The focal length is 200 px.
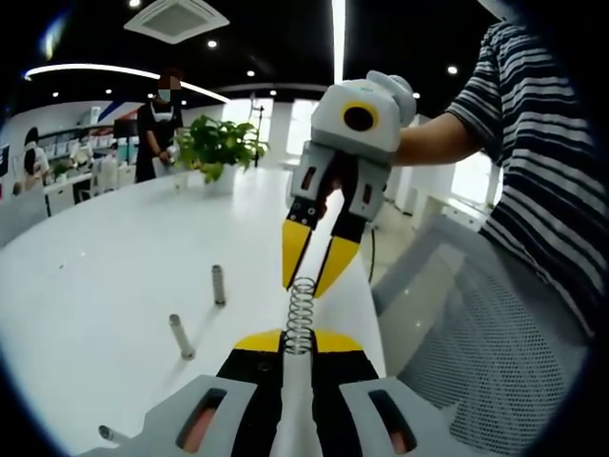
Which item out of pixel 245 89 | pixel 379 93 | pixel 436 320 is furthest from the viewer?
pixel 245 89

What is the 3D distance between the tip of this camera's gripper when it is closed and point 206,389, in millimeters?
77

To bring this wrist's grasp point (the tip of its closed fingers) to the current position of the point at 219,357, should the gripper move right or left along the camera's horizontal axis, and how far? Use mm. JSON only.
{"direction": "left", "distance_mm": 88}

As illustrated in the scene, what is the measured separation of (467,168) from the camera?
2837 mm

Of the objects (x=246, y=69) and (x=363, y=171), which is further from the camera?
(x=246, y=69)

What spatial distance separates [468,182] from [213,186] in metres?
4.306

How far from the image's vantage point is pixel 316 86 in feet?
12.068

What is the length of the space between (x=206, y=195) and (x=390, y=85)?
0.760m

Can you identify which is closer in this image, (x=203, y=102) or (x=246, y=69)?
(x=246, y=69)

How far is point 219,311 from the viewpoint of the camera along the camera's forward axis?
22.8 centimetres

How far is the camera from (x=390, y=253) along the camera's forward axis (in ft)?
7.666

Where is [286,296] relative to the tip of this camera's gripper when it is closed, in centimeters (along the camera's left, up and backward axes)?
(2.4, -2.7, -16.1)

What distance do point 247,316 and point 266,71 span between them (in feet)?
15.932

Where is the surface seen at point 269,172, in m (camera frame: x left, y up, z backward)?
(0.271, 0.539, -1.643)

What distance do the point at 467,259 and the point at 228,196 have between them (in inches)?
30.34

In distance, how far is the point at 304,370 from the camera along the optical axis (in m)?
0.171

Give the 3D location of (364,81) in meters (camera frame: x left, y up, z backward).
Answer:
(-0.055, 0.134, -0.131)

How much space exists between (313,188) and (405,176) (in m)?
4.754

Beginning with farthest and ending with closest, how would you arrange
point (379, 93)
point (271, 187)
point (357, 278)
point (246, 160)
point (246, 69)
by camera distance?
point (246, 69) > point (271, 187) > point (246, 160) > point (357, 278) > point (379, 93)

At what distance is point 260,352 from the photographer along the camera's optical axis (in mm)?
78

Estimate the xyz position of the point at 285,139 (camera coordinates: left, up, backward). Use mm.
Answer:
(392, 2413, -4621)

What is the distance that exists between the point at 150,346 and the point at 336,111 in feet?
0.957

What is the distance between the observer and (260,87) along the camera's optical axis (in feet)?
12.699

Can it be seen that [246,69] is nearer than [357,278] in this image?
No

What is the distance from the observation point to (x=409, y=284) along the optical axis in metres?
0.272

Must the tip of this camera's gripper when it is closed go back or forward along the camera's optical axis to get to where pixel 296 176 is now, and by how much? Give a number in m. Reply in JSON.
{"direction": "forward", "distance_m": 0.049}

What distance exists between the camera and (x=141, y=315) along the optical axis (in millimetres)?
183
